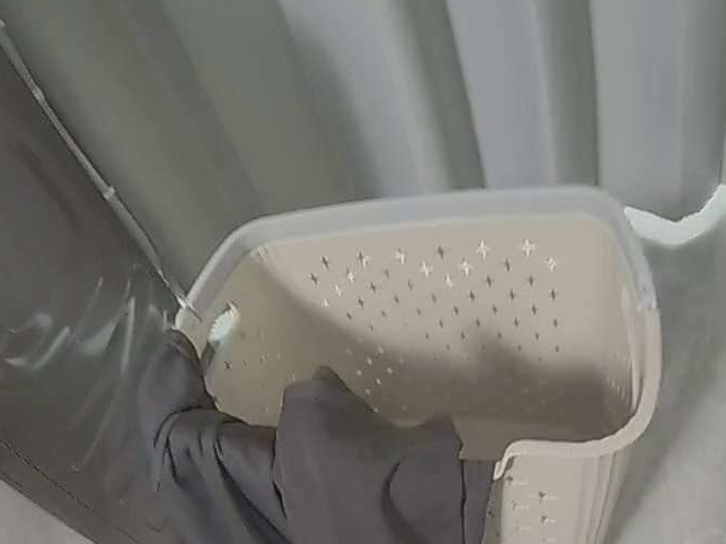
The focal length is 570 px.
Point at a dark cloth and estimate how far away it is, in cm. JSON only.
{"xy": [315, 509], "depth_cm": 38.1}
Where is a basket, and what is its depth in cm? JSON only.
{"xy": [498, 310], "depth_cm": 56.5}
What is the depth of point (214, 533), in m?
0.446
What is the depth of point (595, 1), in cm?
60.7
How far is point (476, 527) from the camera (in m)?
0.376
